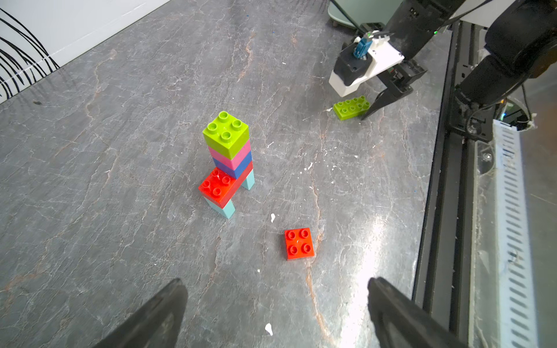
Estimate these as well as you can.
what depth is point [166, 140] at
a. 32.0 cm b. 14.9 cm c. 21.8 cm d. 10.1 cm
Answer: a
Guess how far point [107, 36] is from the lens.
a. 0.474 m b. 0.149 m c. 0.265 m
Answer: a
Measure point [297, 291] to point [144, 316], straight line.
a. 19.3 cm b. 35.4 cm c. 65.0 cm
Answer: a
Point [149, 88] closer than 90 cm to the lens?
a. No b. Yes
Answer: b
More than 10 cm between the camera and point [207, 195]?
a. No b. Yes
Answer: b
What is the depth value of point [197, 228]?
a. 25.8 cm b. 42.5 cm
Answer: a
